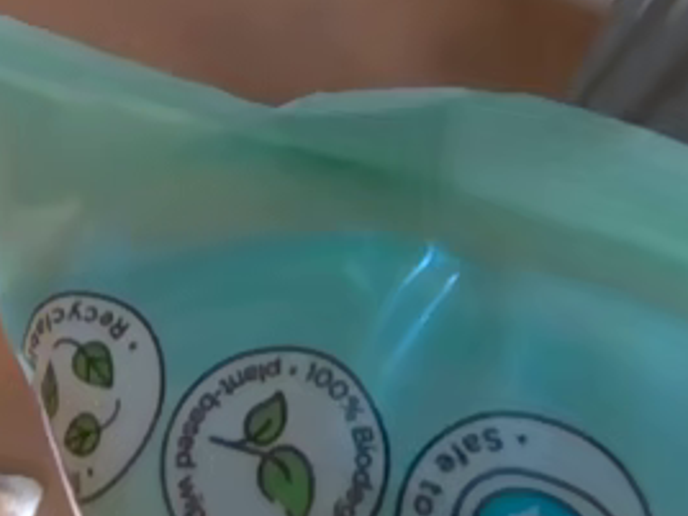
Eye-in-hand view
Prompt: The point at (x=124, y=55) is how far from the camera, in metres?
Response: About 0.443 metres.

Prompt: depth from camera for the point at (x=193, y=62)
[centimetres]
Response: About 45.3 centimetres.

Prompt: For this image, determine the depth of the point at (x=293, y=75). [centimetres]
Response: About 46.8 centimetres.

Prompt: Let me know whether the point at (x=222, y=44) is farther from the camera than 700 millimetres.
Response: Nope.

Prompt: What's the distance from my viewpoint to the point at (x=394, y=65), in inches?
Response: About 19.3 inches.

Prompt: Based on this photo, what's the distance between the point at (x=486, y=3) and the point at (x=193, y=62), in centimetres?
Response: About 19.5 centimetres.

